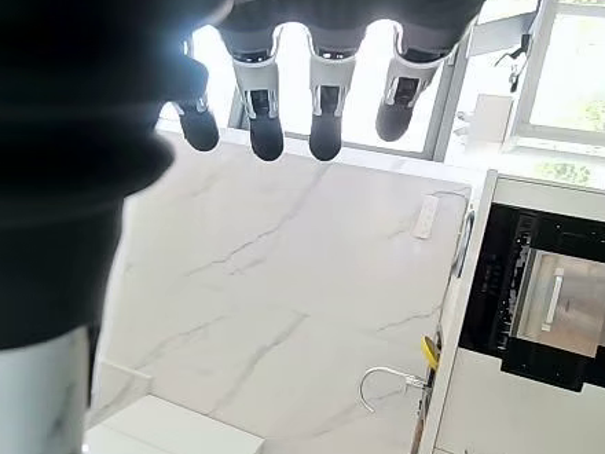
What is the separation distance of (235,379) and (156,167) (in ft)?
8.244

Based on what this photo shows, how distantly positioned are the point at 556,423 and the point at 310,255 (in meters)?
1.241

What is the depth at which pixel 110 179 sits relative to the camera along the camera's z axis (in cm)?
5.8

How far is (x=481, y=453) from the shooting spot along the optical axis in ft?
5.330

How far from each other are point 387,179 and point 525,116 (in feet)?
2.396

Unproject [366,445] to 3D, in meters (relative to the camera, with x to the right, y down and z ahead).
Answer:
(0.319, 1.097, 2.246)

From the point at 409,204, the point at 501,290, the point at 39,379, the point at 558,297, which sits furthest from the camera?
the point at 409,204

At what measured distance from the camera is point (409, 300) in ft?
7.176

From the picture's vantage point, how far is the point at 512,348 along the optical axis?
140.2 cm

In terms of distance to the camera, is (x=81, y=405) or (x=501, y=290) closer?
(x=81, y=405)

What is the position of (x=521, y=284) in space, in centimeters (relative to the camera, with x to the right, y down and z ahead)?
(67.9, 17.6, 137.8)

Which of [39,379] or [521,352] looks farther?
[521,352]

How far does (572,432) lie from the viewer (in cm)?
155.3

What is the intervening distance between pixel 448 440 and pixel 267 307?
107.7 cm

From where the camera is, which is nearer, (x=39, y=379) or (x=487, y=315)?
(x=39, y=379)

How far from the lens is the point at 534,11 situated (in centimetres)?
165.2

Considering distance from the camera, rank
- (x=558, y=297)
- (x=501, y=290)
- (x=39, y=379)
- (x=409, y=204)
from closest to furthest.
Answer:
1. (x=39, y=379)
2. (x=558, y=297)
3. (x=501, y=290)
4. (x=409, y=204)

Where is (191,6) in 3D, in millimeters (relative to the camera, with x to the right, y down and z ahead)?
(-15, -30, 58)

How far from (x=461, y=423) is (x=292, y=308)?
0.980 m

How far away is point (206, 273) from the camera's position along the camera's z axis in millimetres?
2438

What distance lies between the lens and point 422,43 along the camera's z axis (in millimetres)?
113

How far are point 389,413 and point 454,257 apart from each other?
86.8cm

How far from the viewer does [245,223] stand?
237.9cm
